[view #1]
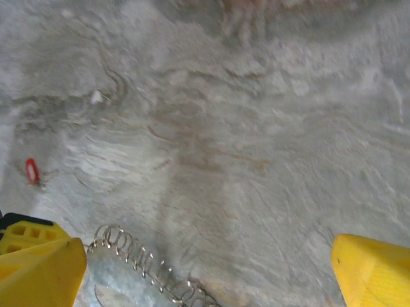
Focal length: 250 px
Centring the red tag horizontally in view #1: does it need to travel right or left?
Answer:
Right
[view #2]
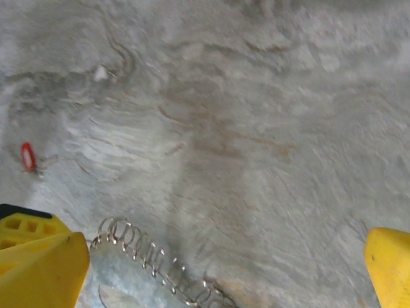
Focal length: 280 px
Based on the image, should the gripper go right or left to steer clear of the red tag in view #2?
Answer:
Right
